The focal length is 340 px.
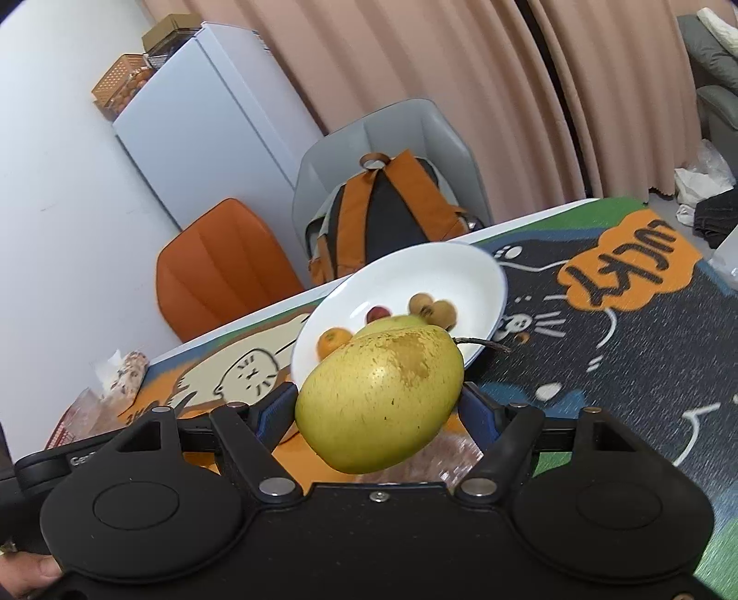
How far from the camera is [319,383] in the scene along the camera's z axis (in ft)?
0.384

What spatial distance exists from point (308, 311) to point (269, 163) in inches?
28.49

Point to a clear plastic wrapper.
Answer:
[455, 454]

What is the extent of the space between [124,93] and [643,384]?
1.483 meters

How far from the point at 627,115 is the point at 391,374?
5.454ft

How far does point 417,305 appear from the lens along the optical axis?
0.308m

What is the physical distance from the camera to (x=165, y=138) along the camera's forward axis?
0.908m

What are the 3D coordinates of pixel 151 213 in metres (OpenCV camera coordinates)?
(-0.842, -0.335, 1.038)

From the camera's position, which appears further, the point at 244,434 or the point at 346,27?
the point at 346,27

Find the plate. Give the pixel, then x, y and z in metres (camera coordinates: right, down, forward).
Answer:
[461, 273], at (0.078, -0.029, 0.321)

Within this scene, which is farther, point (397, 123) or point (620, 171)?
point (620, 171)

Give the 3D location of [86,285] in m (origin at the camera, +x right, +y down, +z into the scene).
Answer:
(-0.873, -0.055, 0.750)

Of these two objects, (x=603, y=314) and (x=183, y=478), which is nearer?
(x=183, y=478)

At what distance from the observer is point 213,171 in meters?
0.986

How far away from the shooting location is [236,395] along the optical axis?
392 mm

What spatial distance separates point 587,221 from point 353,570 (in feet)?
1.278

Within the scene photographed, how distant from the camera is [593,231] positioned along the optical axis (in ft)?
1.000

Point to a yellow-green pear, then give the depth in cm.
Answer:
[380,399], 10.8 cm

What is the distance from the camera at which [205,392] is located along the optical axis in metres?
0.438

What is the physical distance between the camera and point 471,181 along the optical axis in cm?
63.7
